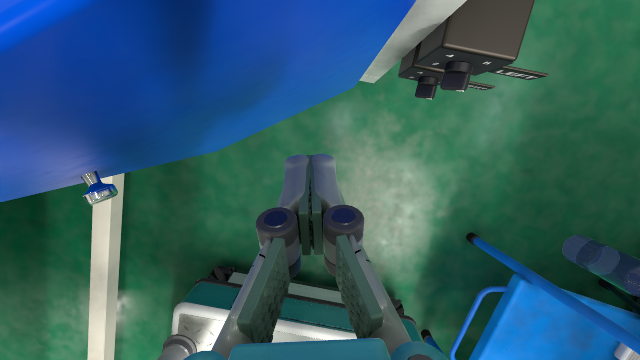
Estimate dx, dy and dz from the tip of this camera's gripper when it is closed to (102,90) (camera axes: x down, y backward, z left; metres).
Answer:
(-0.042, 0.020, 0.085)

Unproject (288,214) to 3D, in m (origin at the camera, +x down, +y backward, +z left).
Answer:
(0.013, -0.103, 0.011)

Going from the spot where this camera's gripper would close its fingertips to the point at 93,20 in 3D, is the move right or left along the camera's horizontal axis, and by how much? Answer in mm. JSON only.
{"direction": "left", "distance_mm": 56}

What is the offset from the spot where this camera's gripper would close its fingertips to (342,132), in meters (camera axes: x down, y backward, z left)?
(-0.134, -0.628, -0.065)

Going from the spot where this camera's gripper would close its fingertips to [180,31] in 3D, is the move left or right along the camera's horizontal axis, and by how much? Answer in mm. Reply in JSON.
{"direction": "left", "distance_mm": 45}

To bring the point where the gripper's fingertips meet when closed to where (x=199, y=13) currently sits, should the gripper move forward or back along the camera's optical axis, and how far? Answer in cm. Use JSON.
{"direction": "back", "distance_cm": 4.3}

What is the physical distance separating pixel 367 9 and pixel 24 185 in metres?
0.27

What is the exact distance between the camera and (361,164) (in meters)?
0.78

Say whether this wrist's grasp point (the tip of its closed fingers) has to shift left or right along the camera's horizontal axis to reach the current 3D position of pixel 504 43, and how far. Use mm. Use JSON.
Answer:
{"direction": "right", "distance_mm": 179}

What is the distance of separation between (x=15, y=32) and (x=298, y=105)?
0.43m

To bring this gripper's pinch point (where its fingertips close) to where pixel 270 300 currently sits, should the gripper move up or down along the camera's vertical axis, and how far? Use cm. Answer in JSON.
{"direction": "down", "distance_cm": 3.1}

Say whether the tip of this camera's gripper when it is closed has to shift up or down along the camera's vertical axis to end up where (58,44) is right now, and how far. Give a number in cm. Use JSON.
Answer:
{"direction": "up", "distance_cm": 4.3}

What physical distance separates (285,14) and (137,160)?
269mm

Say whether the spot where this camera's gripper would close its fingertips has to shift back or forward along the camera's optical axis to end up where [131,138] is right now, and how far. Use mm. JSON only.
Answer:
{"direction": "forward", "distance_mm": 73}

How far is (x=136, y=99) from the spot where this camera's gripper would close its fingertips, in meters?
0.10

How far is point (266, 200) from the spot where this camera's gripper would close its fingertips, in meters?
0.69

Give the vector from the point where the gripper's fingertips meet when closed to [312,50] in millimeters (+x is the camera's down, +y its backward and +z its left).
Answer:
(-95, -60, 1)

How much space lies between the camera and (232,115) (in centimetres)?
30.1

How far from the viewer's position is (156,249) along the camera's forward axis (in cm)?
84.4

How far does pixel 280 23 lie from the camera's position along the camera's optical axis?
13.0 centimetres
